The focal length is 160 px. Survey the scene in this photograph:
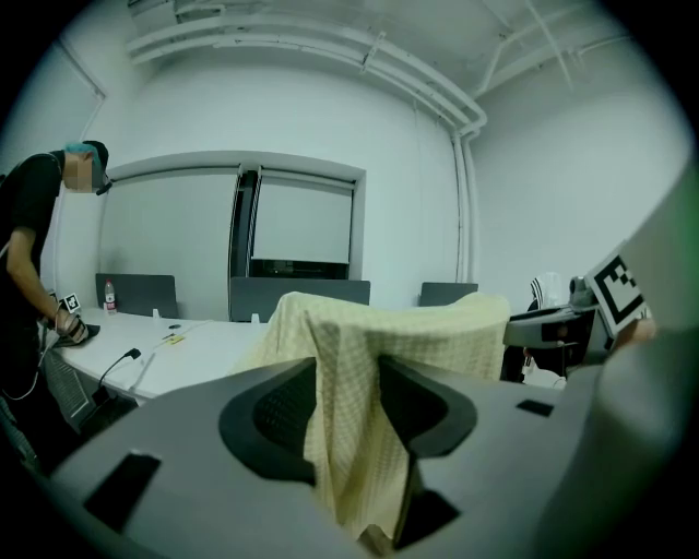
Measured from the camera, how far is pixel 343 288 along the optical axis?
94.2 centimetres

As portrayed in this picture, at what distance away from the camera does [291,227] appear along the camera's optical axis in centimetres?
105.8

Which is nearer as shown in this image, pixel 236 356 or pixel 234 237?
pixel 236 356

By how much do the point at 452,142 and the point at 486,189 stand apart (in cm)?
64.1

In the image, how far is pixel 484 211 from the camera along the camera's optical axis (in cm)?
135.4

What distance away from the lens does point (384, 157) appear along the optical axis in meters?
1.066

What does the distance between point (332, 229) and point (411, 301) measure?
807 mm

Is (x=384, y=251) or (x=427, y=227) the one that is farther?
(x=427, y=227)

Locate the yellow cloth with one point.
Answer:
[351,382]

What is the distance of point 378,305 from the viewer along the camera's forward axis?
1.117 m

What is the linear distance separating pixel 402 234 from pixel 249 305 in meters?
1.087

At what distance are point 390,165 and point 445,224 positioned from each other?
2.302ft

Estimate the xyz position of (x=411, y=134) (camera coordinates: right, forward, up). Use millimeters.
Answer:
(561, 1145, 1270)

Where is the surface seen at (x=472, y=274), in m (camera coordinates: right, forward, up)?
(1.225, 1.405, 0.025)

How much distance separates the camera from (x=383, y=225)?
1.093 meters

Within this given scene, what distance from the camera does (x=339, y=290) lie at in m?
0.936

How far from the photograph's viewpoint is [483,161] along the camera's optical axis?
1274 mm

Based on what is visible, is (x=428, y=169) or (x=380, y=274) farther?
(x=428, y=169)
